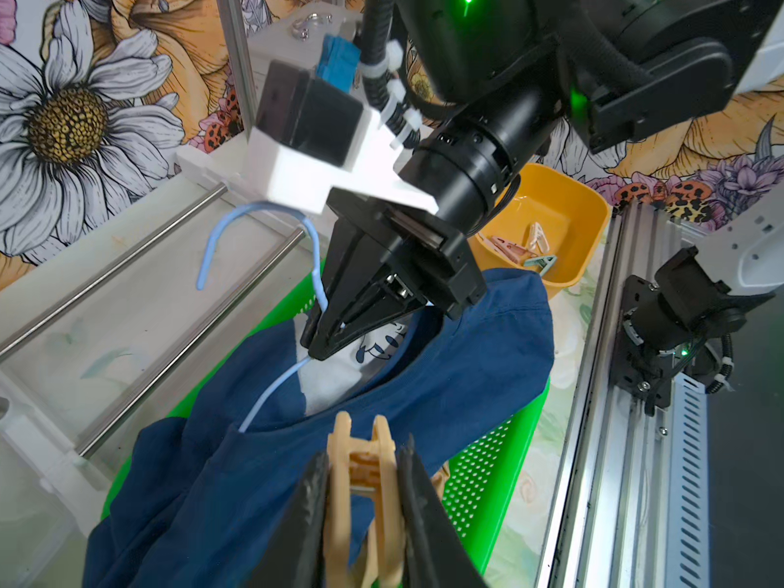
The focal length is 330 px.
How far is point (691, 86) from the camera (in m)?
0.158
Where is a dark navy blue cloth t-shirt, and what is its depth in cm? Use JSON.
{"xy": [199, 505], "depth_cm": 21.2}
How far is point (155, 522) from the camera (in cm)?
22.4
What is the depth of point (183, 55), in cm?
52.3
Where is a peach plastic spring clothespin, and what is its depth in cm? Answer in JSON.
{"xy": [362, 460], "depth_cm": 9.3}
